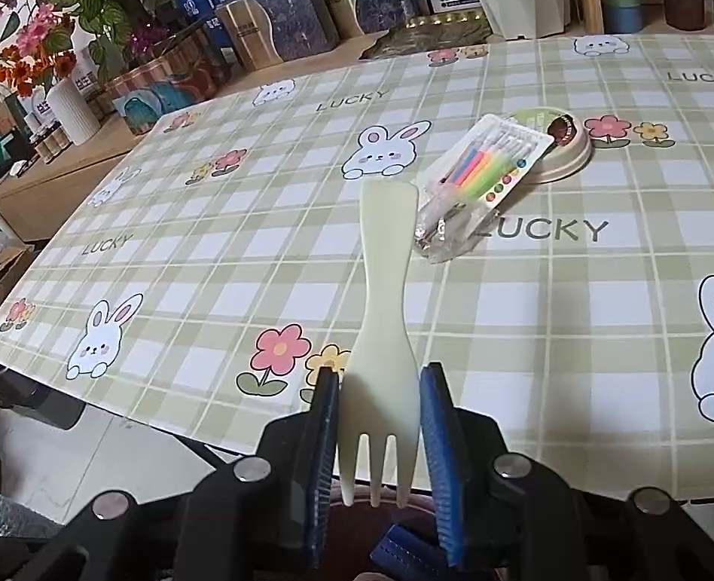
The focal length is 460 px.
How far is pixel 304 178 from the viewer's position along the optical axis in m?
0.43

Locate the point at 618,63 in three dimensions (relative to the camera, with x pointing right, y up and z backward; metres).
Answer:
(0.286, 0.247, -0.406)

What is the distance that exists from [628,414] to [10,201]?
181.0 cm

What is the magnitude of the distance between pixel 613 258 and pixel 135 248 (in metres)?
0.45

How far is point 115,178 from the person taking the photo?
2.138ft

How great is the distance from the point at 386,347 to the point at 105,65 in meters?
1.29

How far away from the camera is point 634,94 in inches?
14.07

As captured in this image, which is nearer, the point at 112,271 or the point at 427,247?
the point at 427,247

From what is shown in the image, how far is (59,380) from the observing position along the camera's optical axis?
354 millimetres

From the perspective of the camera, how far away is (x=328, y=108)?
0.53 meters

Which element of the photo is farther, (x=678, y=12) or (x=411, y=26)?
(x=411, y=26)

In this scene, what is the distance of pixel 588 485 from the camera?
17.5 cm

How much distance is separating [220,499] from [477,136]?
32.7 centimetres

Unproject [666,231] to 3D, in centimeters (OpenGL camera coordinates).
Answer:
(19.6, 3.5, -24.7)

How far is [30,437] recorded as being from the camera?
1057 millimetres

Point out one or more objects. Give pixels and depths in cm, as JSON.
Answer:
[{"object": "checked counter", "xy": [642, 328], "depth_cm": 21.4}]

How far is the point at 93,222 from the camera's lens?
0.56 meters

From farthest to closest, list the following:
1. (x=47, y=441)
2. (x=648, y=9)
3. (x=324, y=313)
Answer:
1. (x=47, y=441)
2. (x=648, y=9)
3. (x=324, y=313)
